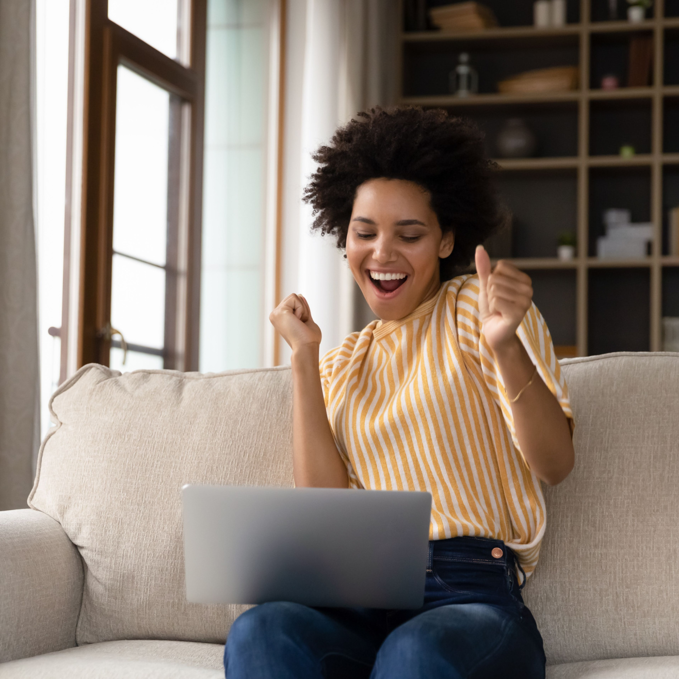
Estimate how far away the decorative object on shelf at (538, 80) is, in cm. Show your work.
Opposite edges: (497, 85), (578, 77)
Real size ≈ 32.7 cm
Size in the image = √((578 - 497)² + (85 - 77)²) = 81 px
Focal length ≈ 1090 px
Distance = focal length × real size / size in the image = 1090 × 32.7 / 81 = 440.0 cm
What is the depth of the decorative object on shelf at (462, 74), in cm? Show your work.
Opposite edges: (463, 52), (465, 96)
Real size ≈ 18.7 cm
Size in the image = √((465 - 463)² + (96 - 52)²) = 44 px
Distance = focal length × real size / size in the image = 1090 × 18.7 / 44 = 463.2 cm
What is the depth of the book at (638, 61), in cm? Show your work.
Opposite edges: (642, 35), (639, 86)
Real size ≈ 20.2 cm
Size in the image = √((642 - 639)² + (86 - 35)²) = 51 px
Distance = focal length × real size / size in the image = 1090 × 20.2 / 51 = 431.7 cm
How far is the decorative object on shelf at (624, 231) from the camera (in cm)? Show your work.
Opposite edges: (599, 237), (652, 237)
Real size ≈ 21.3 cm
Size in the image = 652 - 599 = 53 px
Distance = focal length × real size / size in the image = 1090 × 21.3 / 53 = 438.1 cm
